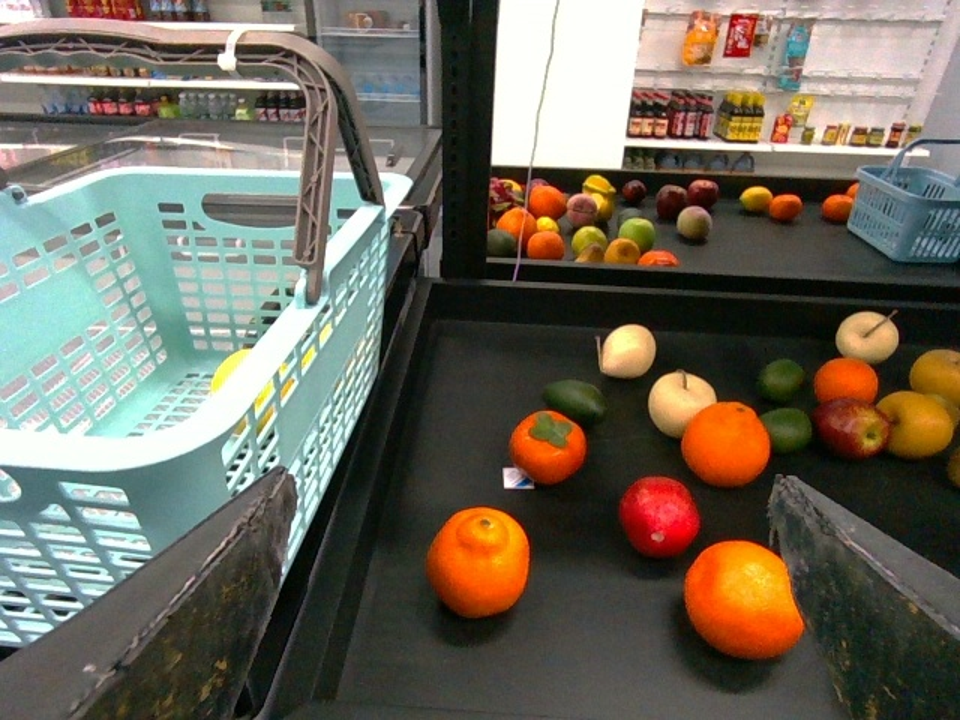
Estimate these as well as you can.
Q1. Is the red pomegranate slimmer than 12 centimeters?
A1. Yes.

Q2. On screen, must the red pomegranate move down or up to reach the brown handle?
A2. up

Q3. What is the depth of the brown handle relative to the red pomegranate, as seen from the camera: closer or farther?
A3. closer

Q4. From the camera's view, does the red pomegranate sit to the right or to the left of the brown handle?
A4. right

